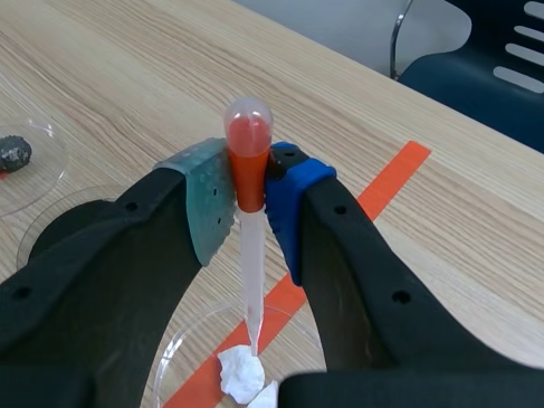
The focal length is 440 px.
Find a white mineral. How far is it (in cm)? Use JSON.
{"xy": [242, 371], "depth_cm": 21.9}
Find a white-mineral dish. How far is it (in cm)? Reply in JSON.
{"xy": [166, 373], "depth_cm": 22.8}
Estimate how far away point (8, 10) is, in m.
0.47
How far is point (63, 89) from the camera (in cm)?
38.3
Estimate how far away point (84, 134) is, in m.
0.34
